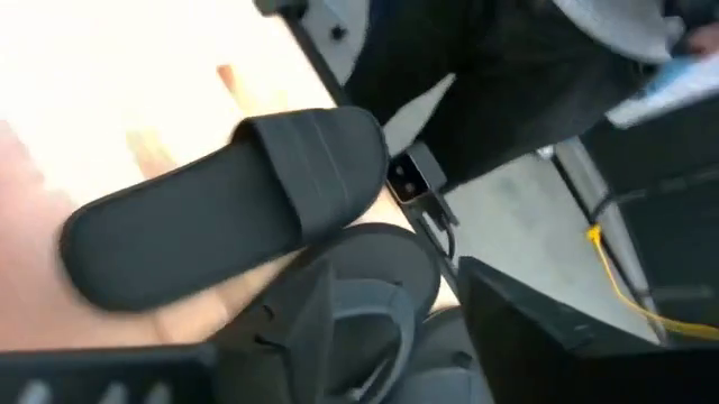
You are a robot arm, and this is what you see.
The distance from the camera to the spot at (x=361, y=247) is 29.4cm.
The distance from the camera to the spot at (x=61, y=204) is 23.1cm.
The distance from the camera to the spot at (x=10, y=150) is 22.7cm.
The distance from the camera to the spot at (x=638, y=185) is 182.7cm.
The distance from the camera to the spot at (x=700, y=209) is 163.2cm.
The distance from the camera to the spot at (x=418, y=379) is 26.1cm.
Along the camera's viewing axis, the spot at (x=675, y=342) is 179.8cm out.
Between the spot at (x=675, y=342) and the spot at (x=61, y=204), the distance is 245.5cm.
